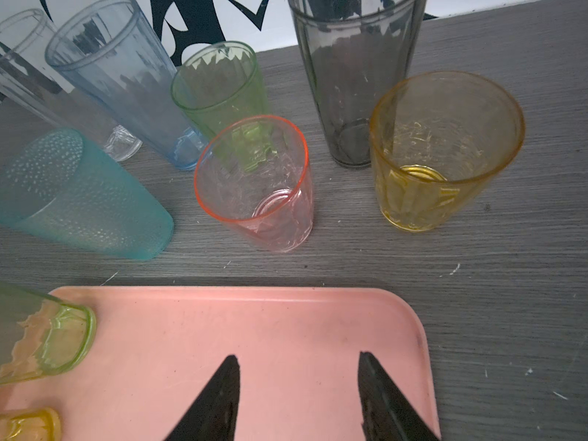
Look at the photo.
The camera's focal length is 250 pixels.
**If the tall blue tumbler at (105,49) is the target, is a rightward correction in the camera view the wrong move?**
yes

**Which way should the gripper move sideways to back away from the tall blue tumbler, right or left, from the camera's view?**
right

